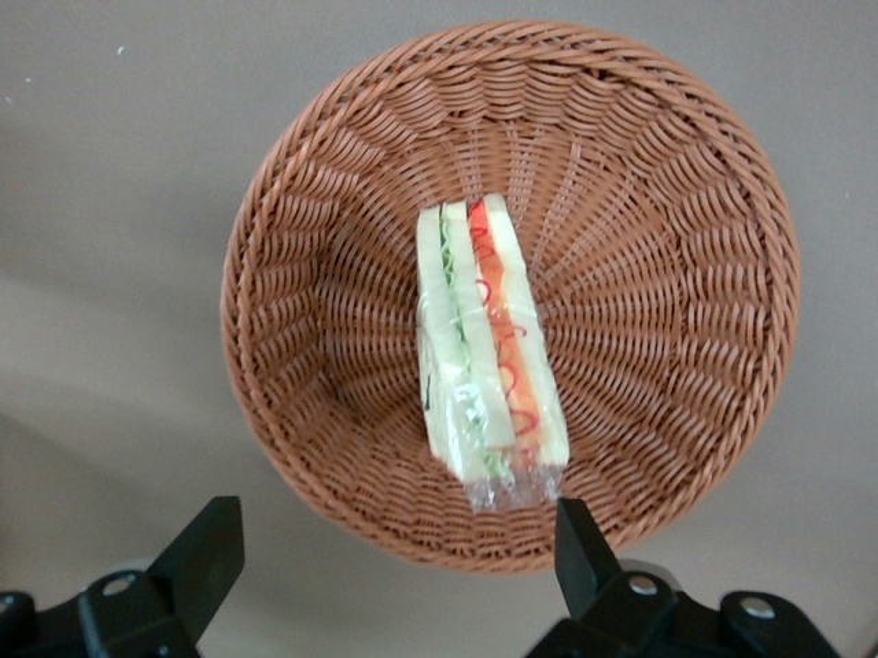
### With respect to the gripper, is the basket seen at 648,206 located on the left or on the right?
right

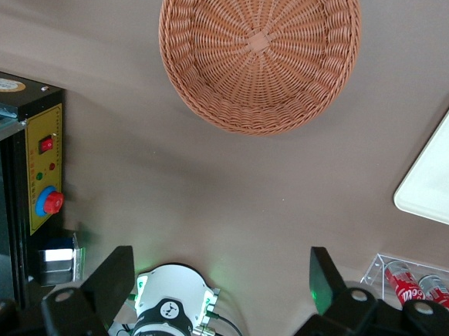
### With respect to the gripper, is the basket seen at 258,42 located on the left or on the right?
right

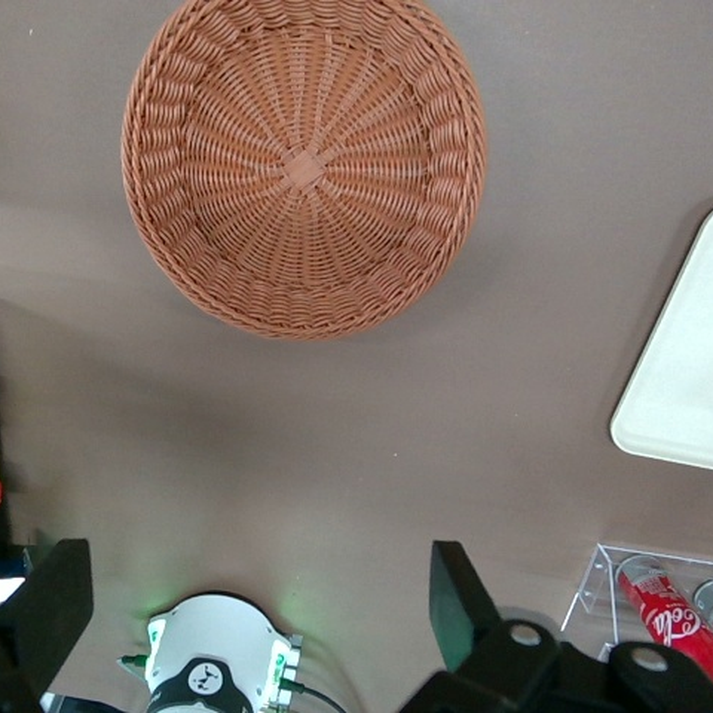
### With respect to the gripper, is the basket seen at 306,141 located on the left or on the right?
right

